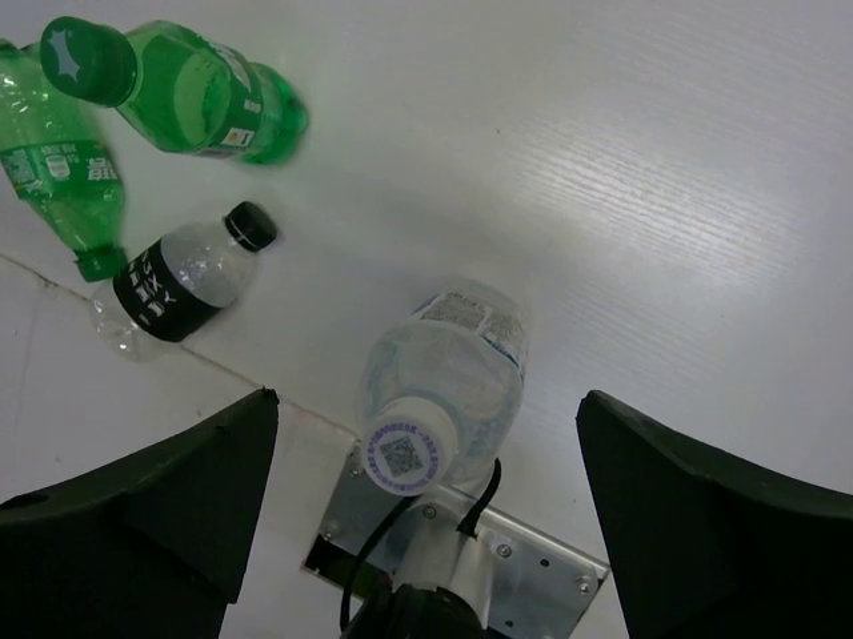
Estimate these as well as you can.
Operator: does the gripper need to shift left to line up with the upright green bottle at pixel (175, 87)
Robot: Yes.
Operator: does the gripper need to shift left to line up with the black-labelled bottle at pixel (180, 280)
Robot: Yes.
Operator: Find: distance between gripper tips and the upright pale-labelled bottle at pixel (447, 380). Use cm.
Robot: Around 4.6 centimetres to the upright pale-labelled bottle at pixel (447, 380).
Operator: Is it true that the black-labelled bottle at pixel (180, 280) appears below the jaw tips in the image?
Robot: No.
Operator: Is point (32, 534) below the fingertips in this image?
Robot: Yes.
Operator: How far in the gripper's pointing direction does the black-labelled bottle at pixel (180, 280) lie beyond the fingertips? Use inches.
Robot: 6.2 inches or so.
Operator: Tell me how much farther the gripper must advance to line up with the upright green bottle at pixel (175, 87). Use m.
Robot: Estimated 0.157 metres.
